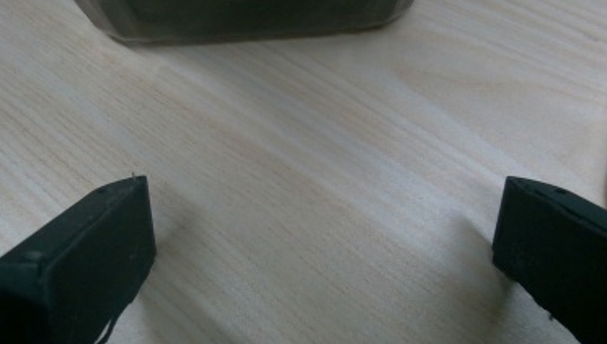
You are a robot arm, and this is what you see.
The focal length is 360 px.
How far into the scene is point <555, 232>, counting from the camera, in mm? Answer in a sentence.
Point <555, 232> has a depth from the camera of 70 millimeters.

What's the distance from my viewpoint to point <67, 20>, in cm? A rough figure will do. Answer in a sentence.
Relative to the camera, point <67, 20> sits at a depth of 13 centimeters.

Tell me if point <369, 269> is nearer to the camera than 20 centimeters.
Yes

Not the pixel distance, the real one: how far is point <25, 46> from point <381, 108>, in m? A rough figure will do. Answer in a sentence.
As the crow flies, point <25, 46> to point <381, 108> is 0.13 meters.

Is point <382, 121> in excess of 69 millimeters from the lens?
Yes

